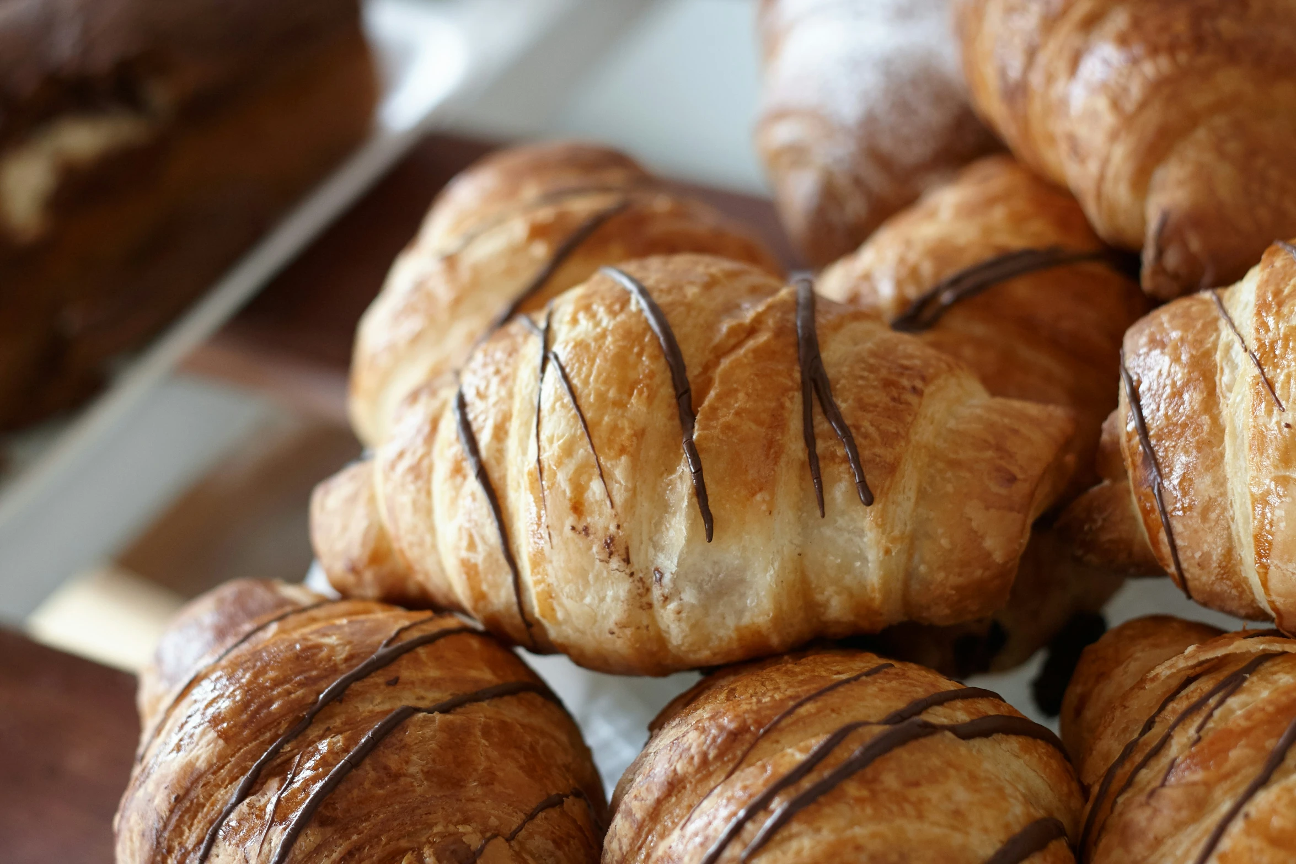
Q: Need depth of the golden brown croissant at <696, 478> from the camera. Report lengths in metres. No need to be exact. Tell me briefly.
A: The depth of the golden brown croissant at <696, 478> is 0.30 metres.
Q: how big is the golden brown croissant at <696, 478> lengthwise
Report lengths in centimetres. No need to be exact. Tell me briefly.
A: The real-world length of the golden brown croissant at <696, 478> comes to approximately 14 centimetres.
